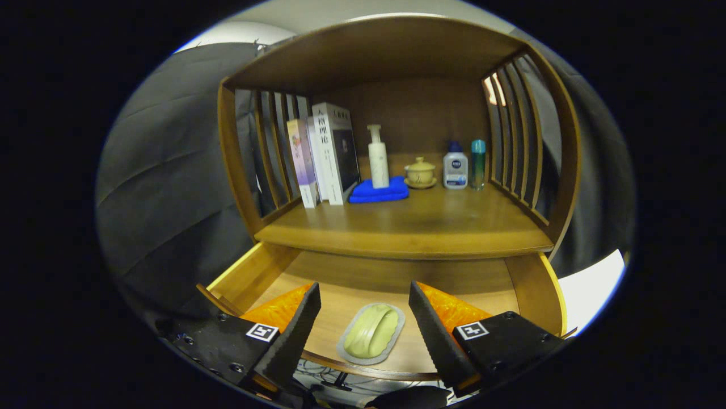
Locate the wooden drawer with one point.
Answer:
[527,284]

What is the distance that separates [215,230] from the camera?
667mm

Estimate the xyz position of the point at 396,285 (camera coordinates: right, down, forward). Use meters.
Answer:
(0.050, 0.146, 0.299)

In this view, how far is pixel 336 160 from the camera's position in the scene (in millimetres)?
386

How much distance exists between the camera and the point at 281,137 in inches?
15.88

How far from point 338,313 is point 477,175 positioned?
17.75 inches

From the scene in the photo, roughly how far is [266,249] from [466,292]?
15.12 inches

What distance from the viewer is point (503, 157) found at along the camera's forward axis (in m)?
0.33

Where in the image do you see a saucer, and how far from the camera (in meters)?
[421, 186], 0.447 meters

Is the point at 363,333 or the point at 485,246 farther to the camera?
the point at 485,246

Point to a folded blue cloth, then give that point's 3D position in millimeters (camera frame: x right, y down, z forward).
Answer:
[379,191], at (26, -52, 411)

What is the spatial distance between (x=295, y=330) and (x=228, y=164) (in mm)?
327

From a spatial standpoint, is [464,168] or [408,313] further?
[464,168]

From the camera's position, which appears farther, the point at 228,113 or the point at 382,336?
the point at 228,113

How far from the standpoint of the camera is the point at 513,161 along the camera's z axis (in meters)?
0.28

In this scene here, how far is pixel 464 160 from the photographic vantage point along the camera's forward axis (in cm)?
38.5

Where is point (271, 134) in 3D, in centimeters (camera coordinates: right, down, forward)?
(-23.3, -21.6, 37.4)

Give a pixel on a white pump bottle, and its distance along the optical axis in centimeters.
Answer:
[378, 158], 42.9 centimeters

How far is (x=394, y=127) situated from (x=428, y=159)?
0.467 feet

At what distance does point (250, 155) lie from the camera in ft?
2.58

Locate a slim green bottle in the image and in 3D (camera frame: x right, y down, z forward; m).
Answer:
[478, 163], at (0.267, -0.133, 0.374)

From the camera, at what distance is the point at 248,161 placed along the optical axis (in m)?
0.78
